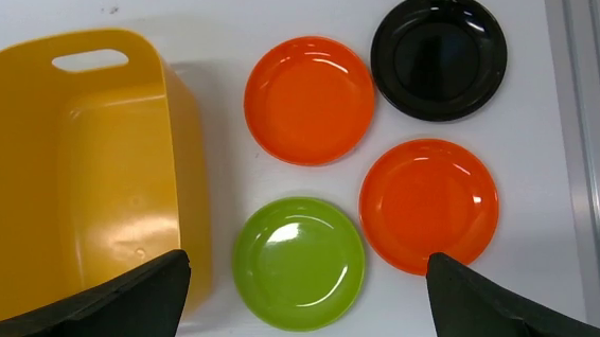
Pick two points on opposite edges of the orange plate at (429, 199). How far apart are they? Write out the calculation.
Real size: about 15.2 cm
Edge pixels: (362, 221), (495, 188)
Size in the image = sqrt((495 - 362)^2 + (221 - 188)^2) = 137 px
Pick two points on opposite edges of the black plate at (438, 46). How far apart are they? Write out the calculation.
Real size: about 15.0 cm
Edge pixels: (379, 26), (498, 86)
Size in the image = sqrt((498 - 379)^2 + (86 - 26)^2) = 133 px
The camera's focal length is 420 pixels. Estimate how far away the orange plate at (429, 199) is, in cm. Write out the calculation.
Depth = focal length * real size / size in the image = 420 * 15.2 / 137 = 46.6 cm
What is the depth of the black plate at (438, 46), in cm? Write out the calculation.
Depth = focal length * real size / size in the image = 420 * 15.0 / 133 = 47.4 cm
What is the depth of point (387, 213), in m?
0.47
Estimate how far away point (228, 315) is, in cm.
48.7
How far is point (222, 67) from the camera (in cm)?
50.5
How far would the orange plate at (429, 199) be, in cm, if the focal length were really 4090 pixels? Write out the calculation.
Depth = focal length * real size / size in the image = 4090 * 15.2 / 137 = 453.8 cm
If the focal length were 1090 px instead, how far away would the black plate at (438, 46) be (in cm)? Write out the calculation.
Depth = focal length * real size / size in the image = 1090 * 15.0 / 133 = 122.9 cm
